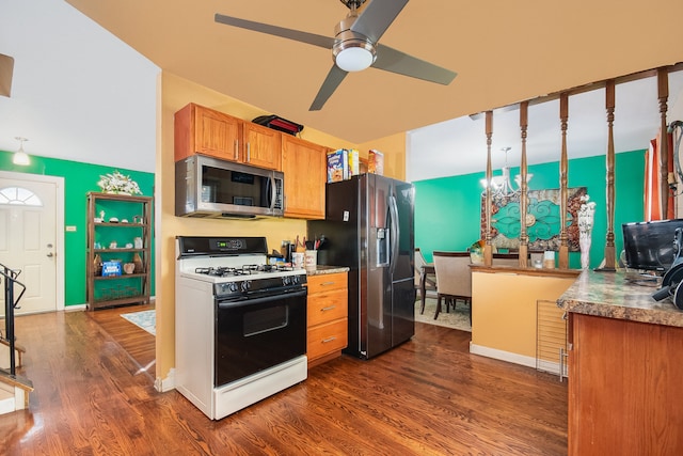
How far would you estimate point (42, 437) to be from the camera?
1.70 metres

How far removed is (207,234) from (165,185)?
489 mm

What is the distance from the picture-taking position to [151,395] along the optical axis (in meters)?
2.17

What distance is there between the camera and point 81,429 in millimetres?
1769

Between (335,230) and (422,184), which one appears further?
(422,184)

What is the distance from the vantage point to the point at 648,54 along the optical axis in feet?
6.93

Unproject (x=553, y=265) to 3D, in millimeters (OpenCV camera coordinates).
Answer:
(1890, 333, 2689)

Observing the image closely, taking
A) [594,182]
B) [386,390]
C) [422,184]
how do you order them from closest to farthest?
[386,390] < [594,182] < [422,184]

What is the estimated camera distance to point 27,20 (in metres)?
1.89

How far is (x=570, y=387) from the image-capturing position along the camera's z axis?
114cm

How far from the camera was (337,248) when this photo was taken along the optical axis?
3.01 meters

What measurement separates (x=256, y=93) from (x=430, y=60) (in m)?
1.46

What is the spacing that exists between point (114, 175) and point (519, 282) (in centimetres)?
613

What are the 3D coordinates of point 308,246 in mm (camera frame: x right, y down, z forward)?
(-324, 181, 3002)

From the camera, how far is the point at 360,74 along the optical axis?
2363mm

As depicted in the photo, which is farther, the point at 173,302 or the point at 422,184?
the point at 422,184

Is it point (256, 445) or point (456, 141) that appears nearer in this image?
point (256, 445)

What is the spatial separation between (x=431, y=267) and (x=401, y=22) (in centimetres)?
368

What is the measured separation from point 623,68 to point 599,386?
244cm

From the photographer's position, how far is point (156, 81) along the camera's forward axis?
2488 millimetres

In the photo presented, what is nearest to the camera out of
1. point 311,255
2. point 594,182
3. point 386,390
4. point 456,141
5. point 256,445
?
point 256,445

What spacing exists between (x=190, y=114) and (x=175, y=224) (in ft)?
2.72

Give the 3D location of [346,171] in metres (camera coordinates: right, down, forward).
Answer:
(0.05, -0.58, 3.08)
